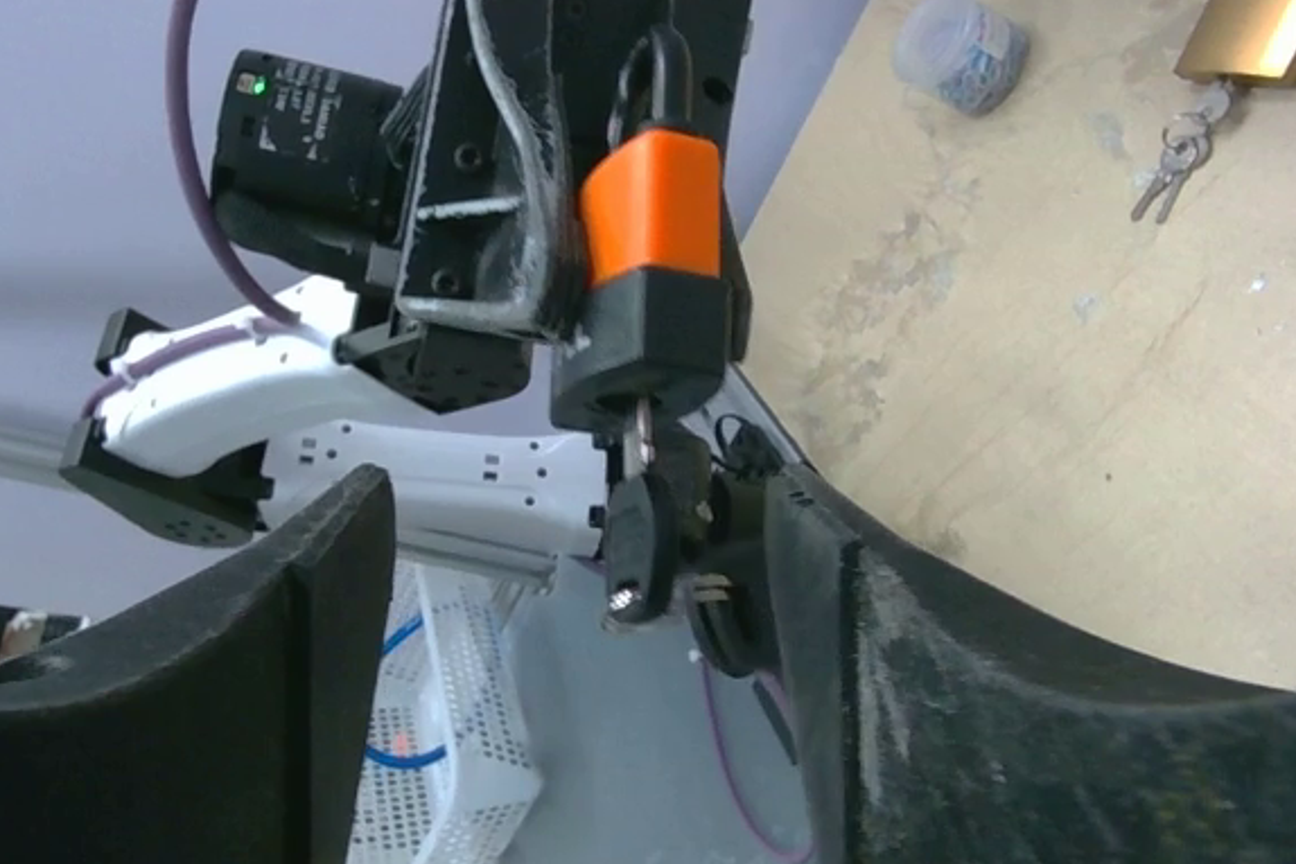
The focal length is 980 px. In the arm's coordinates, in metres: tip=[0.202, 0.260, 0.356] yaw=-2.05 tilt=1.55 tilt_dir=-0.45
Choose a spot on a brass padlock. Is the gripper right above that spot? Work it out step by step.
Brass padlock: at (1254, 39)
Going straight down, the gripper lands at: (648, 499)
Error right in the image ≈ 0.028 m
Error up in the image ≈ 0.300 m
Image right, in the arm's axes = (cos(yaw), sin(yaw)) = (cos(-2.05), sin(-2.05)) = (-0.461, -0.887)
Image up, in the arm's axes = (-sin(yaw), cos(yaw)) = (0.887, -0.461)
Move = error right × image right + error up × image up = 0.028 × (-0.461, -0.887) + 0.300 × (0.887, -0.461) = (0.253, -0.163) m
New position = tip + move = (0.202, 0.260) + (0.253, -0.163) = (0.455, 0.097) m
Distance to move = √(0.253² + (-0.163)²) = 0.301 m
Lined up (within 0.02 m)? 0.301 ≥ 0.02, so no
